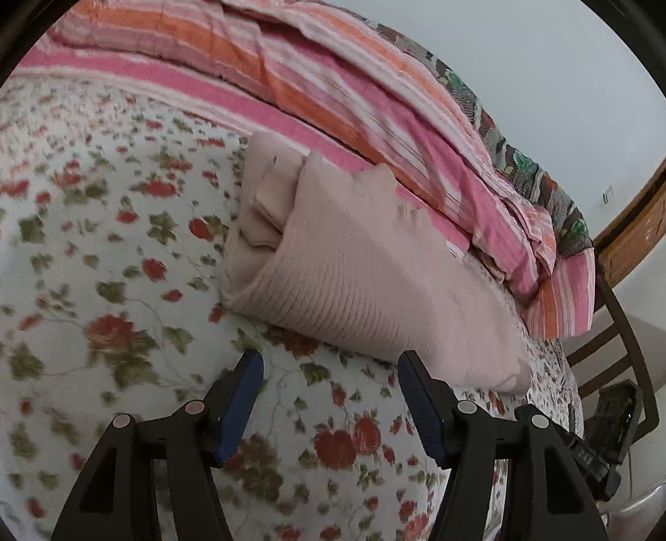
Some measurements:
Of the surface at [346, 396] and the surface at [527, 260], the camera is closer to the surface at [346, 396].
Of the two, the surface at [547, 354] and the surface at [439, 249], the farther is the surface at [547, 354].
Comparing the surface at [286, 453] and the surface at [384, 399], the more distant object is the surface at [384, 399].
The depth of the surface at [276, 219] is 17 centimetres.
